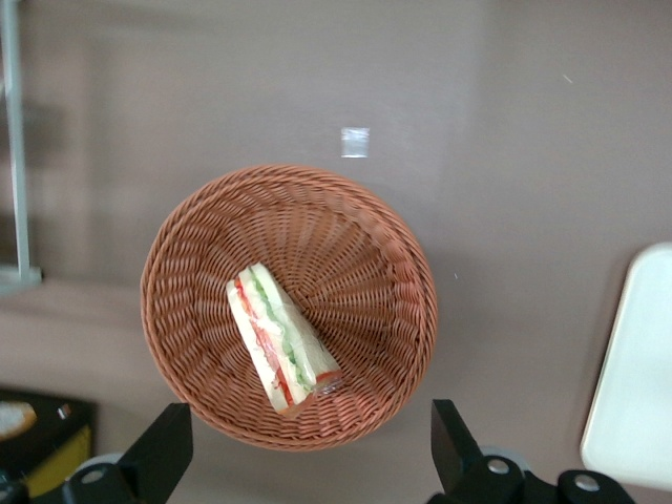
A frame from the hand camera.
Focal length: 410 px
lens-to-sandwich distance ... 36.5 centimeters
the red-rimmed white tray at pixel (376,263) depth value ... red-rimmed white tray not visible
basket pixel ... (404,295)
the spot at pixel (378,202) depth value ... 37.7 centimeters
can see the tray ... yes
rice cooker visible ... no
